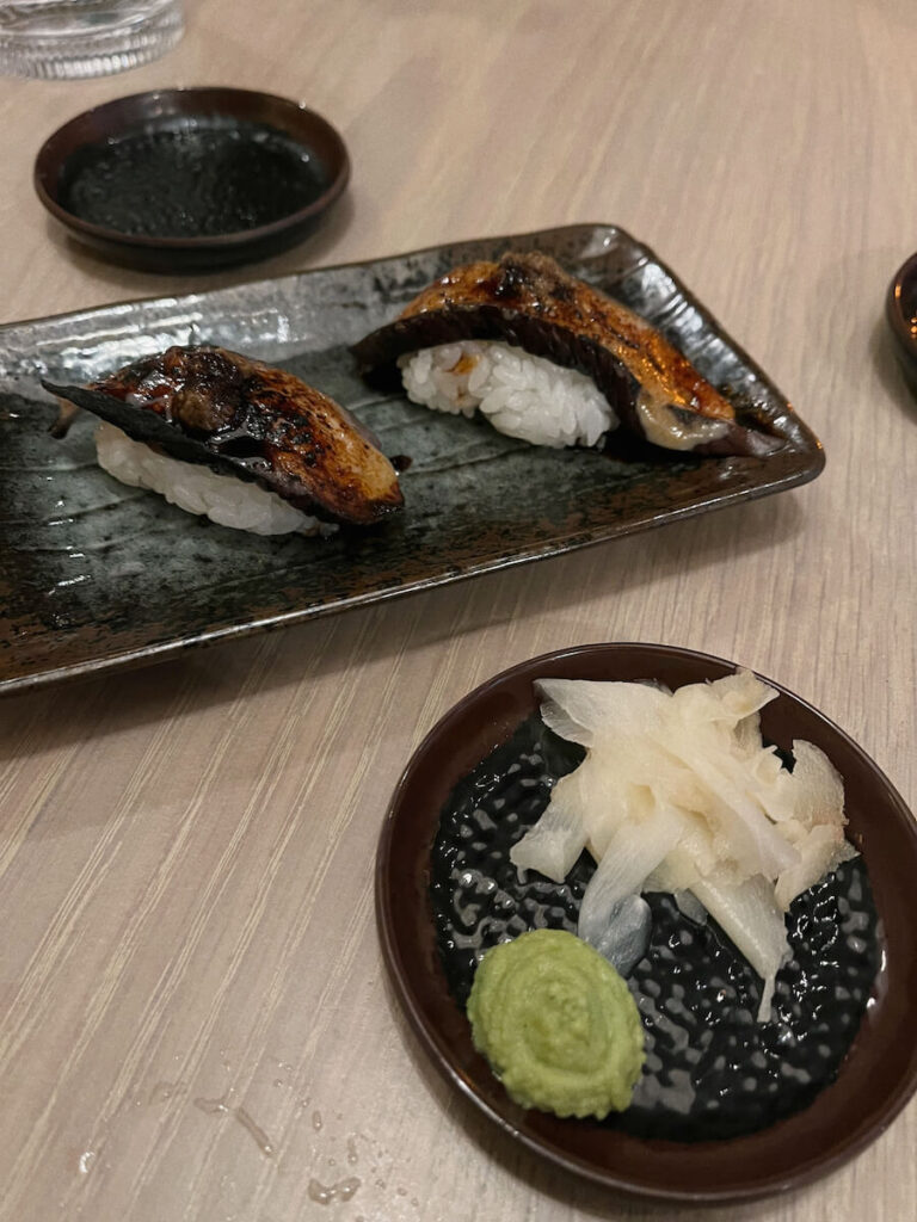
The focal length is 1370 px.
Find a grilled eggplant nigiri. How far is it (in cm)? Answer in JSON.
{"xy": [568, 345], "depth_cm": 31.2}
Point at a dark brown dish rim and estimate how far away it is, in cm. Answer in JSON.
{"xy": [198, 107], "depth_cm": 40.1}
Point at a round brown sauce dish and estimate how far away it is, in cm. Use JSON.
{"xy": [194, 176], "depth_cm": 38.5}
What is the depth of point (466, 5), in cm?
51.1
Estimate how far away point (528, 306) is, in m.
0.313
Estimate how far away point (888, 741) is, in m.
0.269
